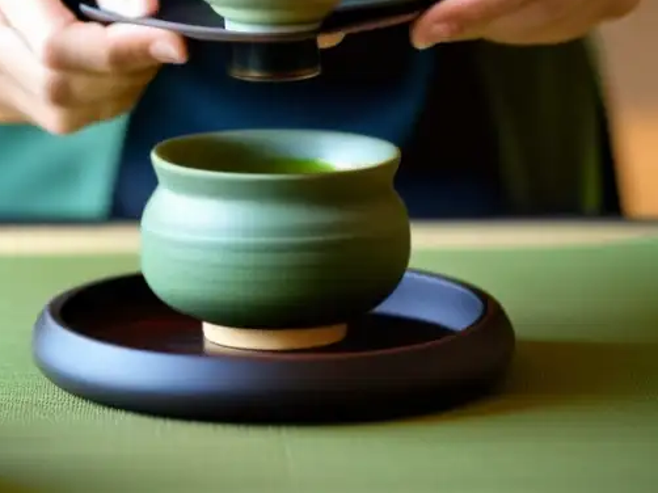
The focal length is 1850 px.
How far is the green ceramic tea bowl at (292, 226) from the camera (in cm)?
96.0
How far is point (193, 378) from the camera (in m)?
0.930
